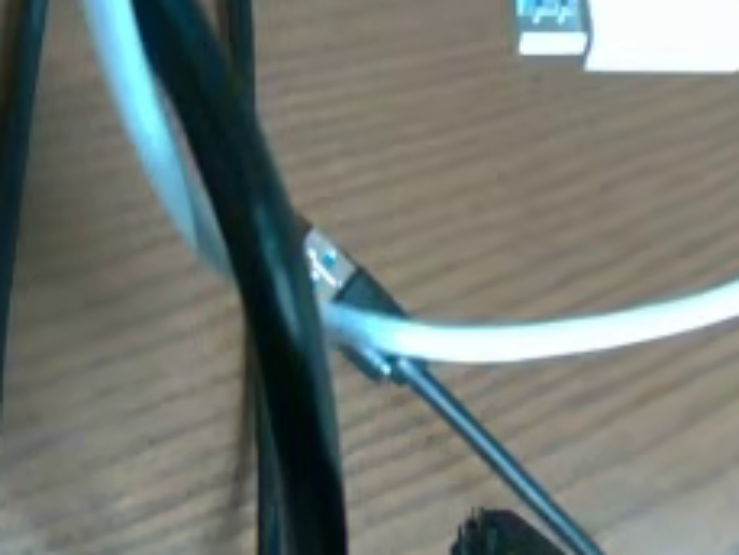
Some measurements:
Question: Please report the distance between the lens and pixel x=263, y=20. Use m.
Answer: 0.210

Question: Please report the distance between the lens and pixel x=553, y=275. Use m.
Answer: 0.249

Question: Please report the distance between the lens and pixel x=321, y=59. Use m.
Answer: 0.217

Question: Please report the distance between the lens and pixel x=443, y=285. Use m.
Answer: 0.228

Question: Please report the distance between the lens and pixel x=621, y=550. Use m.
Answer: 0.247

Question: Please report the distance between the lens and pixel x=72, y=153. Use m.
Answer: 0.181

